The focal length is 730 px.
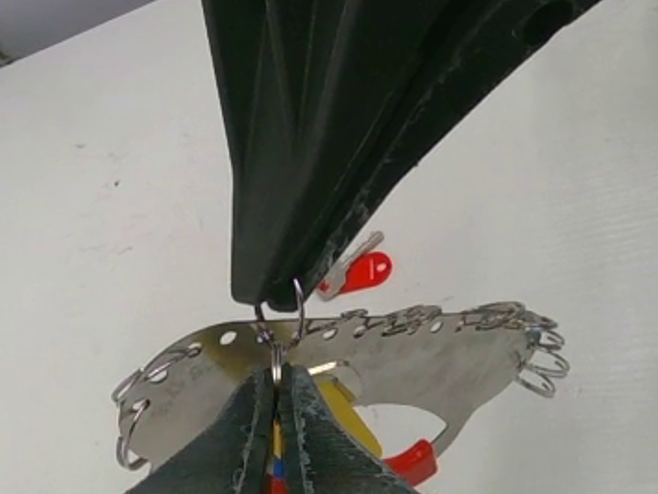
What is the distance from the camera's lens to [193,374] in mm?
158

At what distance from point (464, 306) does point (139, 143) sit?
1.084 feet

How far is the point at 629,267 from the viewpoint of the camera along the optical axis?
14.34 inches

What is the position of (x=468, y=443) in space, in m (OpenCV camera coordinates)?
(0.068, 0.096, 0.353)

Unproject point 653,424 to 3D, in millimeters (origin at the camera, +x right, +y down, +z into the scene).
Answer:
(142, 78, 322)

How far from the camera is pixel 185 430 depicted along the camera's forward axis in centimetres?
16.2

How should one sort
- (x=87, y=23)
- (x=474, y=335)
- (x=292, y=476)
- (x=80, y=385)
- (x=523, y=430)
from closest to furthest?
(x=292, y=476) < (x=474, y=335) < (x=523, y=430) < (x=80, y=385) < (x=87, y=23)

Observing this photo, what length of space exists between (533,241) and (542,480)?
12.7 cm

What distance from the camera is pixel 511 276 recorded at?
389mm

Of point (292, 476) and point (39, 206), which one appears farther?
point (39, 206)

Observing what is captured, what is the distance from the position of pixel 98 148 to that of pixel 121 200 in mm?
76

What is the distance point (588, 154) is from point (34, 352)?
40.3 centimetres

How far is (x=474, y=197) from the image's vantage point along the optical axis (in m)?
0.425

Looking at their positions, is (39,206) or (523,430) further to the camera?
(39,206)

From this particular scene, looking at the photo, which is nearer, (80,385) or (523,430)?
(523,430)

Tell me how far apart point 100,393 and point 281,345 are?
34.5cm

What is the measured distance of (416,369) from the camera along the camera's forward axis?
20.4 centimetres

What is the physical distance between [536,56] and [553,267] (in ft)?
0.485

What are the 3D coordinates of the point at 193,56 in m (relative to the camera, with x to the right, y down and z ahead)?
(-0.117, -0.163, 0.627)

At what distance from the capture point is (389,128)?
134 mm

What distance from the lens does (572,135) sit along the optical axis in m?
0.418

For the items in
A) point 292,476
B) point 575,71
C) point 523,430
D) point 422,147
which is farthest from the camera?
point 575,71

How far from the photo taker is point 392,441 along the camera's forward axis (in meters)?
0.368
